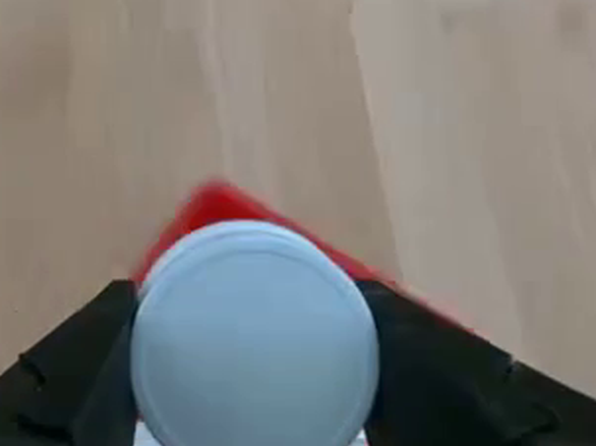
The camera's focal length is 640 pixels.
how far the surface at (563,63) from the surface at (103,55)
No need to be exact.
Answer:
228 millimetres.
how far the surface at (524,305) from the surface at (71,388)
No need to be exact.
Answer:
252 millimetres.
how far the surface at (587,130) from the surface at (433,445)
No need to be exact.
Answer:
285 millimetres.
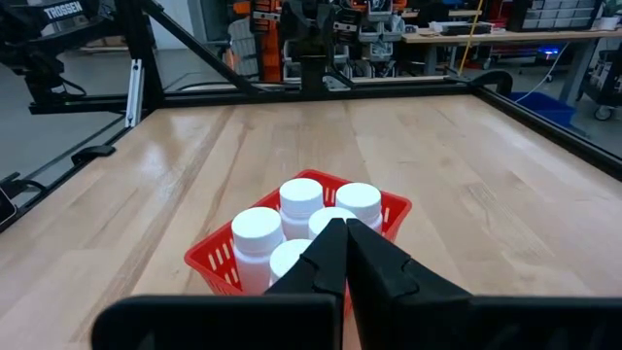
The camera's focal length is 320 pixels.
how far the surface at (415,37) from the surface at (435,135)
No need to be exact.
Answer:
1934 millimetres.
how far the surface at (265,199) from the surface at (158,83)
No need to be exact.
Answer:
560 millimetres.
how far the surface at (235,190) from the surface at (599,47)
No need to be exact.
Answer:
3821 millimetres.
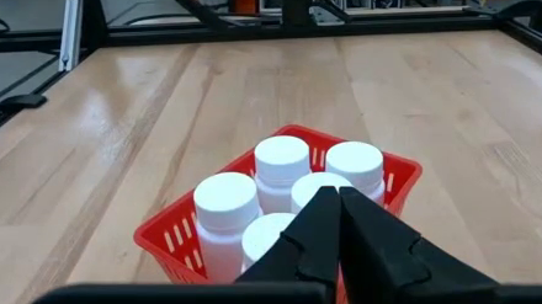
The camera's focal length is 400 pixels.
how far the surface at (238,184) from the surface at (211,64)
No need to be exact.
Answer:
425 millimetres.
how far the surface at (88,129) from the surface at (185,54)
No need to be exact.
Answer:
256 millimetres.
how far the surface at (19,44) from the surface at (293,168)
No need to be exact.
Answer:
708 millimetres.
